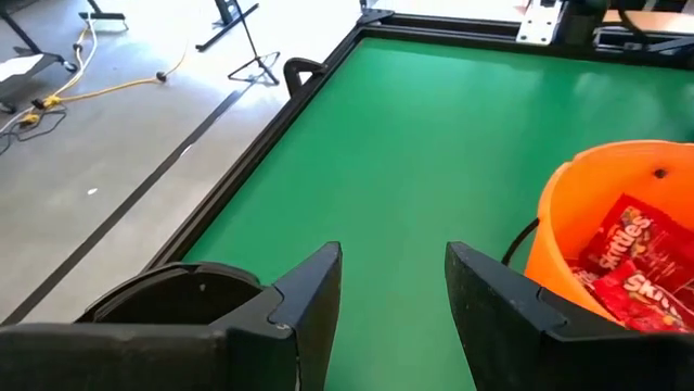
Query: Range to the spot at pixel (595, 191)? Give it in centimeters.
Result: It's 28 centimeters away.
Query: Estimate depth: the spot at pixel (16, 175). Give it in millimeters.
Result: Approximately 1979 millimeters.
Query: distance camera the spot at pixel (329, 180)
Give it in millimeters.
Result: That's 456 millimeters.
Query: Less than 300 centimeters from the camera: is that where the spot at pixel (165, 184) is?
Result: Yes.
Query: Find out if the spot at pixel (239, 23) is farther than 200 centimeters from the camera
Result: Yes.
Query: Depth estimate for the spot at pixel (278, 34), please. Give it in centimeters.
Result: It's roughly 263 centimeters from the lens.
